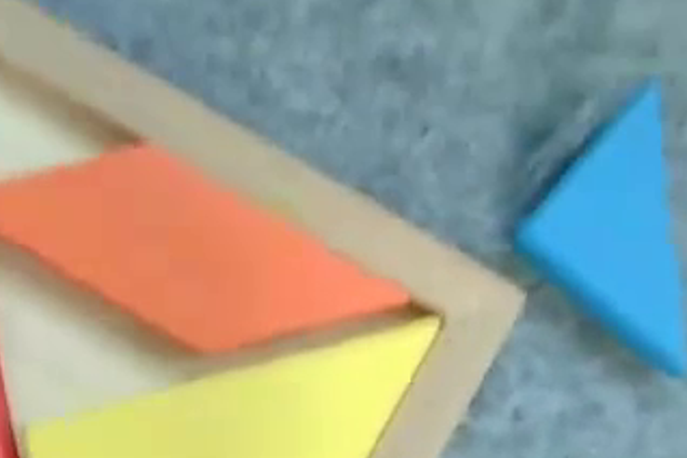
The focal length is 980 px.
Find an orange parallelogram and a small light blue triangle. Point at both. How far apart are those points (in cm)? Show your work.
Orange parallelogram: pixel (171, 240), depth ≈ 17.7 cm
Small light blue triangle: pixel (612, 230), depth ≈ 17.5 cm
Gap in the image plane ≈ 7.9 cm
Depth gap = 17.7 − 17.5 = 0.2 cm
Straight-line distance = √(gap in the image plane² + depth gap²) = √(7.9² + 0.2²) = 7.9 cm
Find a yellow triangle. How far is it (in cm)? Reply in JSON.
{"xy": [240, 433], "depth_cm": 17.5}
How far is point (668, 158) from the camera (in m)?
0.188
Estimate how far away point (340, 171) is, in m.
0.188
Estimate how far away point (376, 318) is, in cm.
17.9
